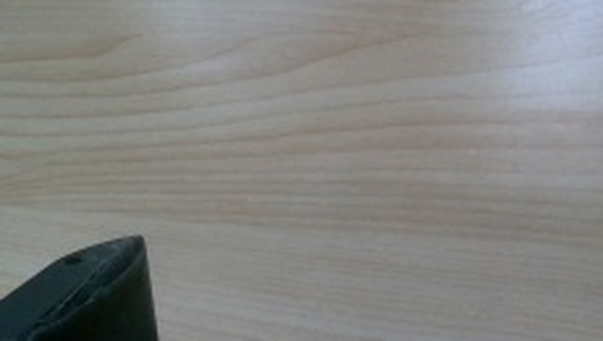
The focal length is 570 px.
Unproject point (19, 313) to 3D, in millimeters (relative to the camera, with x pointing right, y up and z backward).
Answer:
(-32, -17, -70)

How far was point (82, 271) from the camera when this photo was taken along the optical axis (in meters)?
0.081

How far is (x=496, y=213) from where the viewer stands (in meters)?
0.139

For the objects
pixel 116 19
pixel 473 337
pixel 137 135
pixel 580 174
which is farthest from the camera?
pixel 116 19

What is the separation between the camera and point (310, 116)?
18.0cm

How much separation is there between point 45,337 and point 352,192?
9.9 cm

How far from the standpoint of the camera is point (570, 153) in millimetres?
146

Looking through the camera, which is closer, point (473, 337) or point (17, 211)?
point (473, 337)

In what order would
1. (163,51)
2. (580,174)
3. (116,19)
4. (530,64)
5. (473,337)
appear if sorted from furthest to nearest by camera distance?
(116,19)
(163,51)
(530,64)
(580,174)
(473,337)

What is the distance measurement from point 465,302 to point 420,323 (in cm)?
1.1

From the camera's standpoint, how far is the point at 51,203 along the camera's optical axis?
0.594 feet

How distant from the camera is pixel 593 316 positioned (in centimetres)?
11.4

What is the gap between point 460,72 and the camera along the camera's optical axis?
0.179 metres

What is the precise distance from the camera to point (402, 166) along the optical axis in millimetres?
157

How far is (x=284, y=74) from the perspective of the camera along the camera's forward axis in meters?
0.198

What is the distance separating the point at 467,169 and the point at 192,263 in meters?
0.077

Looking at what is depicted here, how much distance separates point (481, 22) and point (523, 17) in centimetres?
1.4

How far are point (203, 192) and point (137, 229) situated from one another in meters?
0.020

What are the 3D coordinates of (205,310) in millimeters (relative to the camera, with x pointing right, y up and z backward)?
(-23, -34, -141)

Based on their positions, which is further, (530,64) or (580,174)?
(530,64)

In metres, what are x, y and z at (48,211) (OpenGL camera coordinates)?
(-0.073, -0.013, -0.179)

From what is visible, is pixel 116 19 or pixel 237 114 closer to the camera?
pixel 237 114

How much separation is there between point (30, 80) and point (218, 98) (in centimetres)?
8.0
